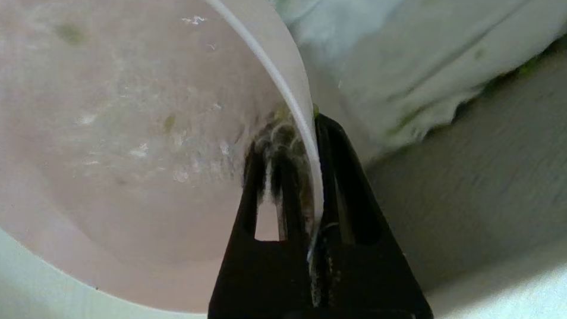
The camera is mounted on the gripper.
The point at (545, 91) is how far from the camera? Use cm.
It's about 31.9cm away.
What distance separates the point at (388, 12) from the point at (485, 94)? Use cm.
Approximately 12.0cm.
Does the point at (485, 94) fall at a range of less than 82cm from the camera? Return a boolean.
true
